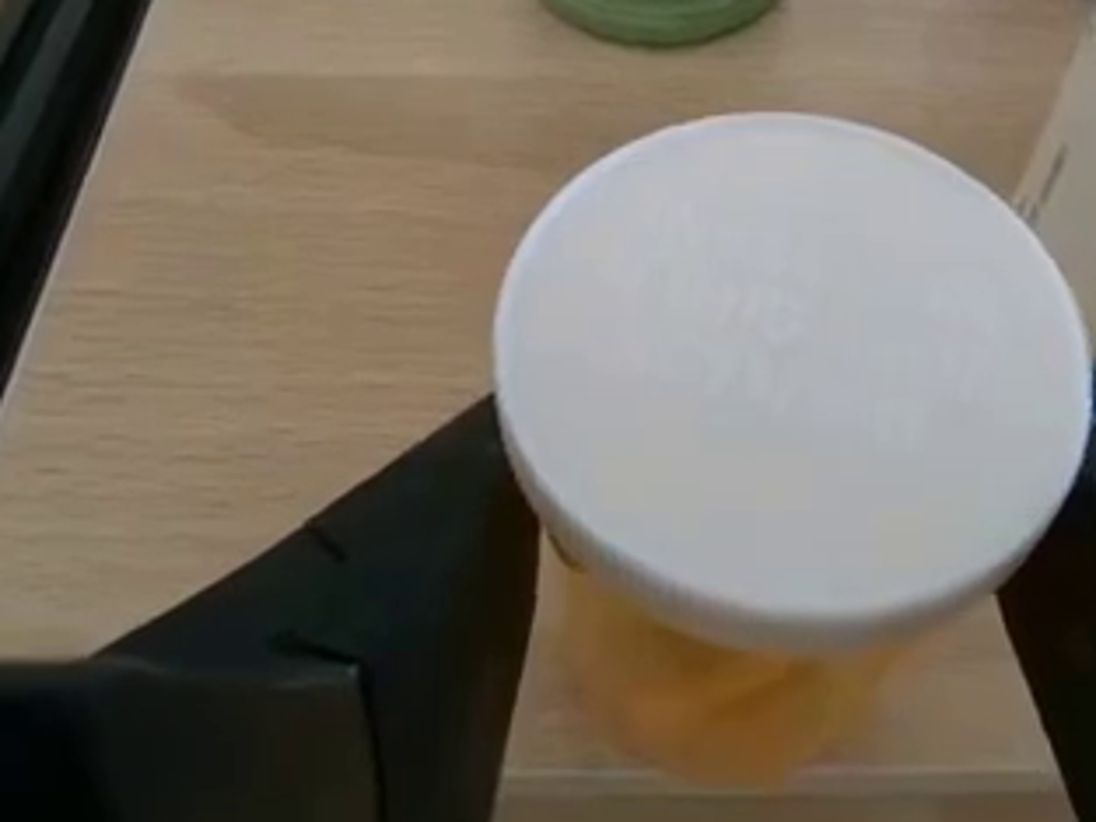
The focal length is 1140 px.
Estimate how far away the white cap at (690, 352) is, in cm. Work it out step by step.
Real size ~ 4.3 cm
Opposite edges: (545, 207), (953, 615)
Size in the image = sqrt((953 - 545)**2 + (615 - 207)**2) = 577 px
Distance = focal length * real size / size in the image = 1140 * 4.3 / 577 = 8.5 cm
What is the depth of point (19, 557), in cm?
14.4
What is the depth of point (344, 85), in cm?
19.0
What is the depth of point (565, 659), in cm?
13.3
